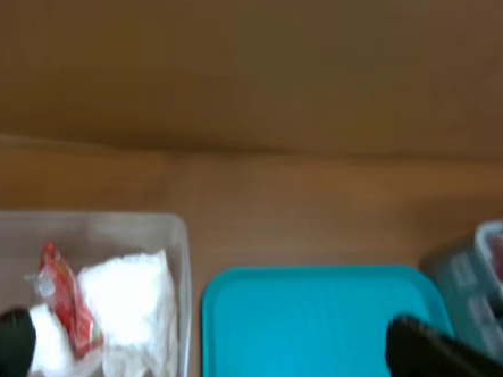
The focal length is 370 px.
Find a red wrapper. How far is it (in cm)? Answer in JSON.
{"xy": [58, 286], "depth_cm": 41.9}
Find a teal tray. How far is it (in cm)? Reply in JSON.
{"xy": [295, 320], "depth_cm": 44.9}
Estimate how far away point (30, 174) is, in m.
0.525
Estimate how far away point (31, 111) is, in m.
0.495
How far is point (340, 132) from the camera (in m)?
0.527
